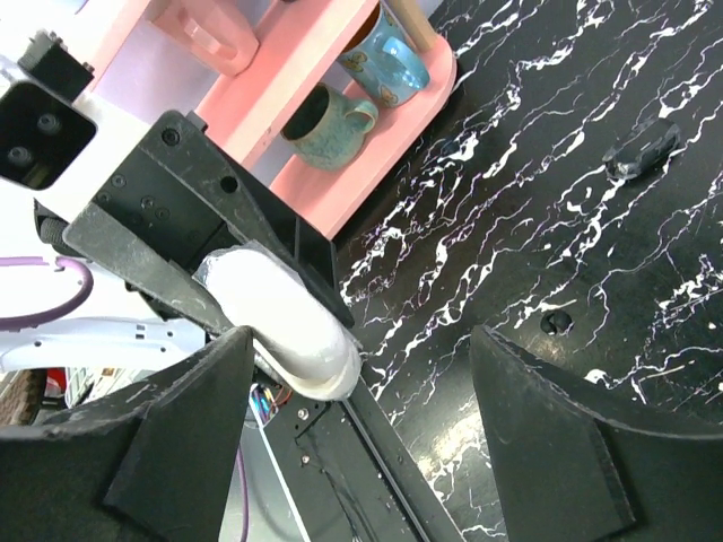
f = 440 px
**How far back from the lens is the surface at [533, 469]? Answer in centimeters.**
9.3

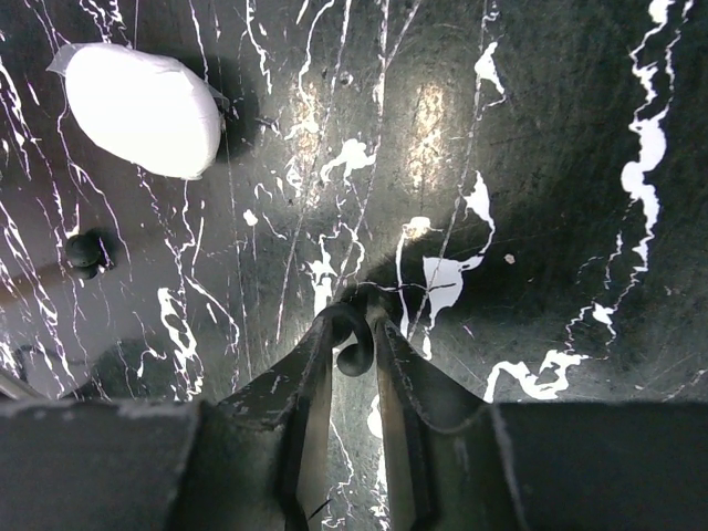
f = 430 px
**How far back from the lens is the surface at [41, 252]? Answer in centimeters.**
28.6

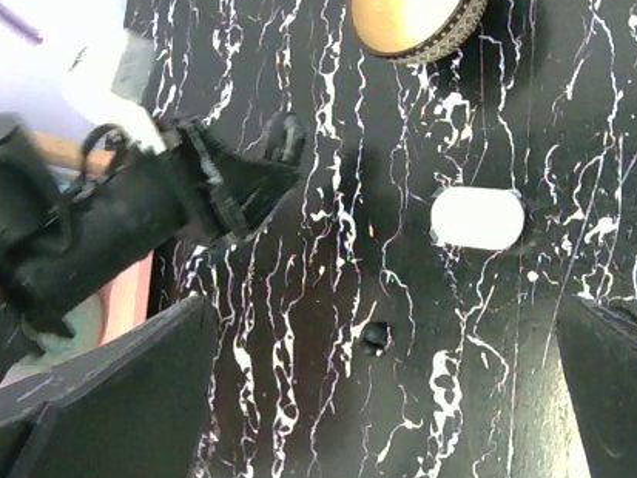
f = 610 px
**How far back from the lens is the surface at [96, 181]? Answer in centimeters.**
40.8

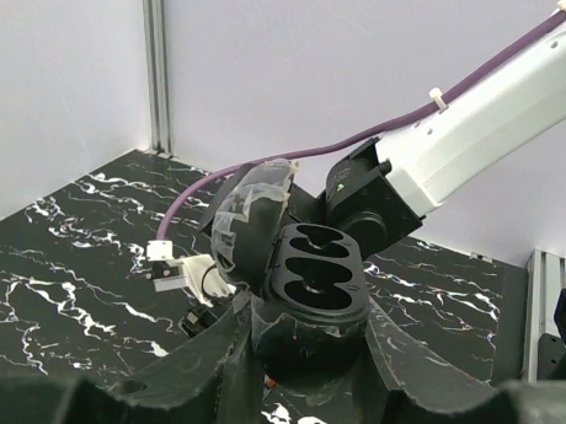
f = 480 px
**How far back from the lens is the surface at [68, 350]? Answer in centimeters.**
53.1

